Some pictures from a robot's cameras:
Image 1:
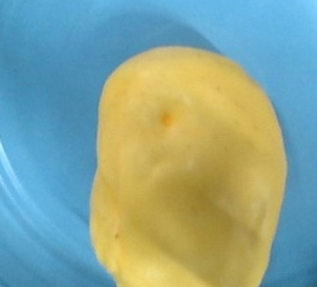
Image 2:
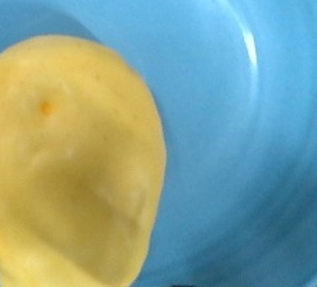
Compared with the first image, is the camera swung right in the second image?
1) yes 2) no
1

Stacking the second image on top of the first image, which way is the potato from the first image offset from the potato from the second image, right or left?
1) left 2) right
2

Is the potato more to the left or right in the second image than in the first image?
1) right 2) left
2

